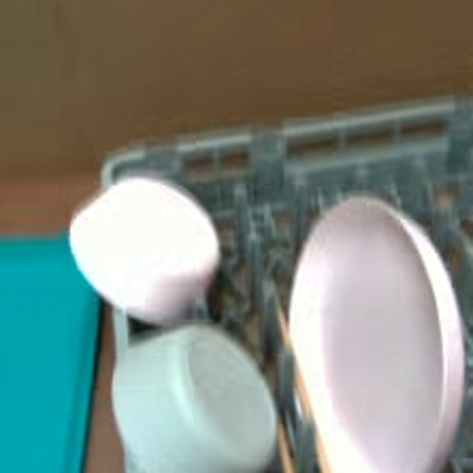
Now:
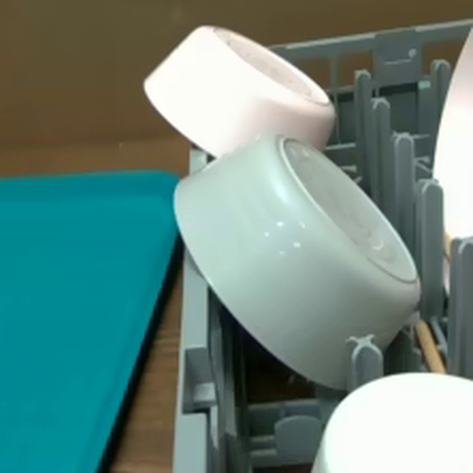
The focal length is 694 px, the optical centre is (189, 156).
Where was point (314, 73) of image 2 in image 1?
[199, 162]
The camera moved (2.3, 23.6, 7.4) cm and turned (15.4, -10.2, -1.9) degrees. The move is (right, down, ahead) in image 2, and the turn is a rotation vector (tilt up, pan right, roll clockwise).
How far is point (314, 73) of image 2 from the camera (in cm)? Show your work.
In image 1: (199, 162)
Lens distortion: small
With the camera's turn undone = (199, 162) rotated by (-15.4, 10.2, 1.9) degrees = (324, 359)
Parallax in y = 359 - 73 = 286 px
Pixels from centre = 359 - 156 = 203 px
Depth = (focal length * move down - pixels from centre * move ahead) / parallax = (694 * 23.6 - 203 * 7.4) / 286 = (16378.4 - 1502.2) / 286 = 14876.2 / 286 = 52.0 cm
